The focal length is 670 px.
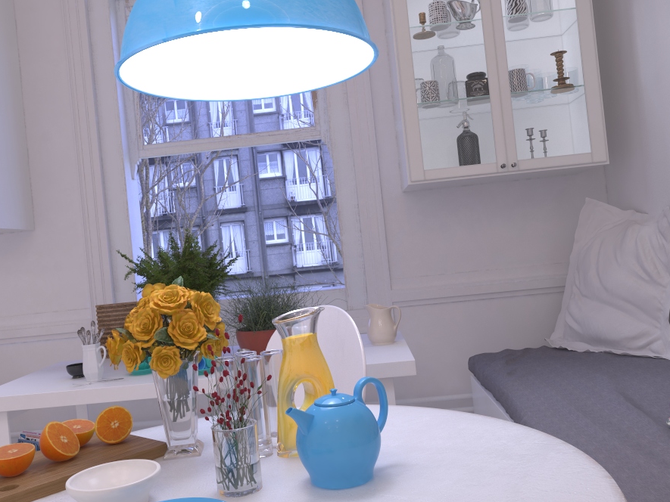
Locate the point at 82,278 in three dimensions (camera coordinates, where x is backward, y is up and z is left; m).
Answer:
(-3.24, -0.13, 1.23)

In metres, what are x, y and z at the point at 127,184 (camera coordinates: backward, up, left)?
(-3.29, 0.33, 1.03)

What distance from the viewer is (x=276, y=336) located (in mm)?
2029

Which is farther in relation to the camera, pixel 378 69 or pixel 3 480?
pixel 378 69

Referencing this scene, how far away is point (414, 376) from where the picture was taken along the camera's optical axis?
3195mm

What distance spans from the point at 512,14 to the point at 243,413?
89.5 inches

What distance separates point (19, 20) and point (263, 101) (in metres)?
1.26

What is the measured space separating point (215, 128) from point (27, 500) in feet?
8.09

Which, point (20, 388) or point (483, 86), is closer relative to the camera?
point (20, 388)

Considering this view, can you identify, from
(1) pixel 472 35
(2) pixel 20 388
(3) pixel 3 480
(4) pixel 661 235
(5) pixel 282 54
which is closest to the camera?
(3) pixel 3 480

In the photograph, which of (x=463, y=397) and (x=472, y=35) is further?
(x=463, y=397)

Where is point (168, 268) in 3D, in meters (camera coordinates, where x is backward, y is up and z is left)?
(-2.66, -0.07, 0.66)

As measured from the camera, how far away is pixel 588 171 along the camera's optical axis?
316 centimetres

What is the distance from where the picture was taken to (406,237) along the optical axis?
319 cm

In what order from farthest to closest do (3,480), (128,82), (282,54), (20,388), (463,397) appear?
(463,397) > (20,388) > (282,54) > (128,82) > (3,480)

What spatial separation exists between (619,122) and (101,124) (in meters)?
2.41

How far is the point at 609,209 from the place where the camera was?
2922mm

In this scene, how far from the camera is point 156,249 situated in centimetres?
660

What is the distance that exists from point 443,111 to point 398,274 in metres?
0.81

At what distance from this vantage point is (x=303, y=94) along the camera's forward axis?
11.0ft

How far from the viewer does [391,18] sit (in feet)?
9.25

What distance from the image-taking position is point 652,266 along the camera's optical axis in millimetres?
2595

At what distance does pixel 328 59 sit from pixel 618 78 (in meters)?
1.77
